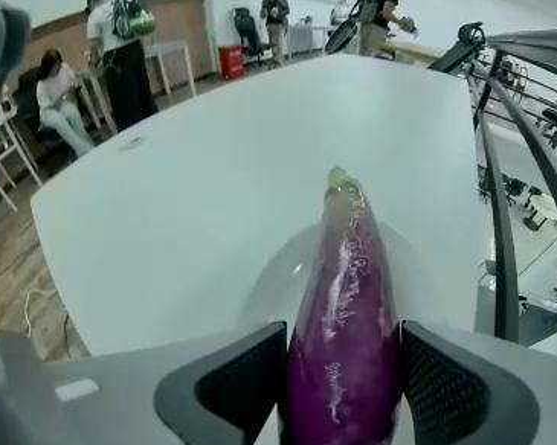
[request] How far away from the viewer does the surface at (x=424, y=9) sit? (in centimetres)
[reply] 373.3 centimetres or so.
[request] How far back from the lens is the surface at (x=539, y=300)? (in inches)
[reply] The camera is 92.6 inches from the surface at (x=539, y=300).
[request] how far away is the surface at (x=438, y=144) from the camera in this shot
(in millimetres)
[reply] That's 290 millimetres.
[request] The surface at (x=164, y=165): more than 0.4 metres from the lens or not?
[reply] Nope.
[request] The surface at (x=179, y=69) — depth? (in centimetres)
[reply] Roughly 331.2 centimetres.
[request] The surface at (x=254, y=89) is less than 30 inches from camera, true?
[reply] Yep.
